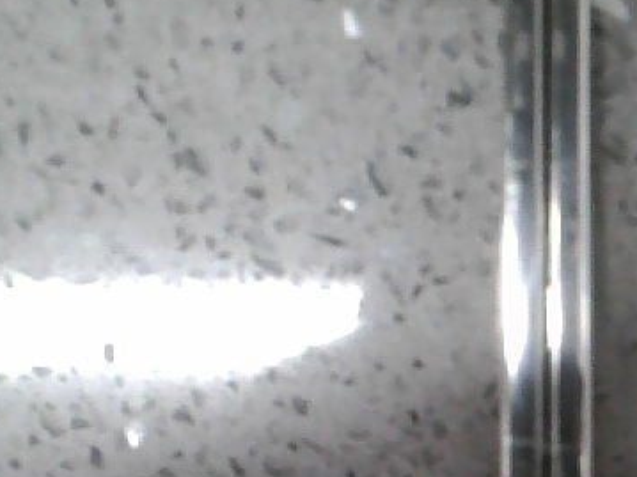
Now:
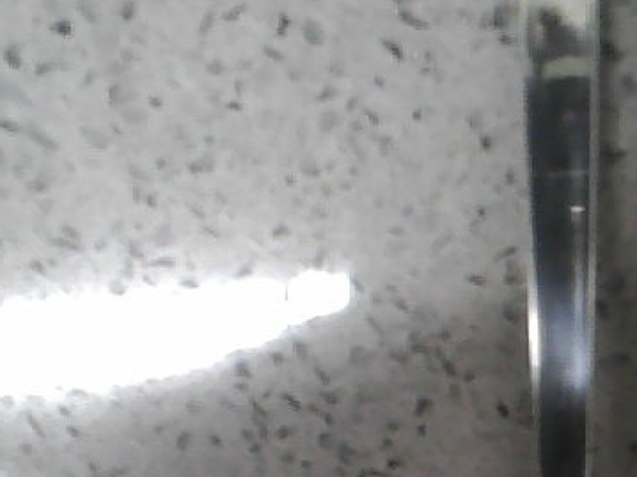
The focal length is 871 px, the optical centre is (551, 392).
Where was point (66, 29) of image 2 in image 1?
out of view
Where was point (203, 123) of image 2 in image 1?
out of view
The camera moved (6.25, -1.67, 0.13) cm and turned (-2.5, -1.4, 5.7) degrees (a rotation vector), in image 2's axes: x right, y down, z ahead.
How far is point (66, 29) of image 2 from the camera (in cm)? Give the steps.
Same point in image 1: out of view, so can't triangulate
Depth by eye: about 9.4 cm
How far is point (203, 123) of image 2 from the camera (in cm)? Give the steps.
Same point in image 1: out of view, so can't triangulate
Depth by eye: about 9.9 cm
